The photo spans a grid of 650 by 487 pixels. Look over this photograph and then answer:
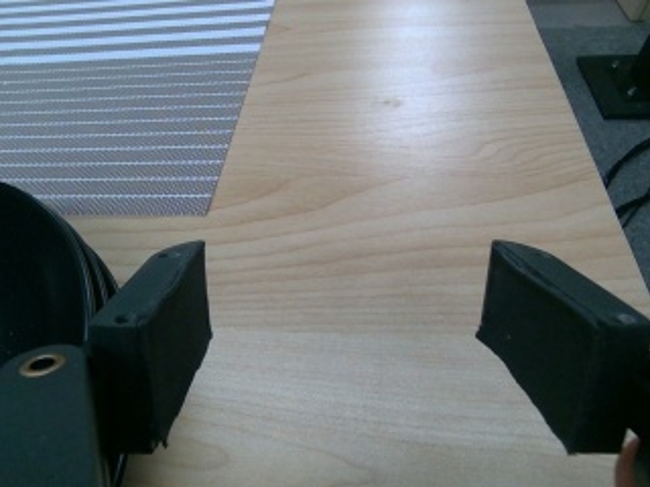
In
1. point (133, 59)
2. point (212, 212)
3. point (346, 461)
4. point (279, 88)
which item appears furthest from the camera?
point (133, 59)

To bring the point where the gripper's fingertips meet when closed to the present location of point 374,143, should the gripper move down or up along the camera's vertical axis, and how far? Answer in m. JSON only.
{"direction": "up", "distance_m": 0.062}

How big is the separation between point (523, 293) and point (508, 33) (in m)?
0.26

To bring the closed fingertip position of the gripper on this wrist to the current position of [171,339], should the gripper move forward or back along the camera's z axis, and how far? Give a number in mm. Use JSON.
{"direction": "back", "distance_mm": 34}

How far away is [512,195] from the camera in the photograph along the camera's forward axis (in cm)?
20.6

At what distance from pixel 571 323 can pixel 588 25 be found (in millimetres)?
1818

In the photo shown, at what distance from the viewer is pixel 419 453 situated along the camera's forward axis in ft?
0.47

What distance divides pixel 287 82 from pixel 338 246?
0.443ft

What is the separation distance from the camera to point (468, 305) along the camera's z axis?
0.17 metres

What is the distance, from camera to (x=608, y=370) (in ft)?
0.23

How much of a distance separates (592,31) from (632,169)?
0.66 m

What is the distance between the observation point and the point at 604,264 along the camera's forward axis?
0.593 ft

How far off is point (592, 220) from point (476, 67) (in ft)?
0.41

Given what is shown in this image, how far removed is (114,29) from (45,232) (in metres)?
0.26

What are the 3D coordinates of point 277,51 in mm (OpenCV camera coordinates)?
(-33, -132, 301)

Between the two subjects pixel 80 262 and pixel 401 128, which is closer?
pixel 80 262

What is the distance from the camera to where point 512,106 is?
9.63 inches

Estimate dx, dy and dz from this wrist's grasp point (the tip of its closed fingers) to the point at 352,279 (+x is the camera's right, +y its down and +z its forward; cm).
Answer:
(0.6, 0.6, 7.2)

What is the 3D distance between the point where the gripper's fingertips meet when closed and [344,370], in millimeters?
62

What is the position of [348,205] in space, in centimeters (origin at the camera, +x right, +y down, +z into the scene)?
(1.1, -1.8, 21.0)

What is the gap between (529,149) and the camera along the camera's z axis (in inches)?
8.83

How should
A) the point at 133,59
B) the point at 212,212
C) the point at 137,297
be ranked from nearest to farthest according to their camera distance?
1. the point at 137,297
2. the point at 212,212
3. the point at 133,59

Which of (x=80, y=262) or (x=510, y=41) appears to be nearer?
(x=80, y=262)

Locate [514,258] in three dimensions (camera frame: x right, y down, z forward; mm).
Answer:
(40, 3, 94)

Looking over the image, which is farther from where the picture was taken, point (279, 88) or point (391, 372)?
point (279, 88)

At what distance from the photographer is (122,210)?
22.0 cm

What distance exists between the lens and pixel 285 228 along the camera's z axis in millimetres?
204
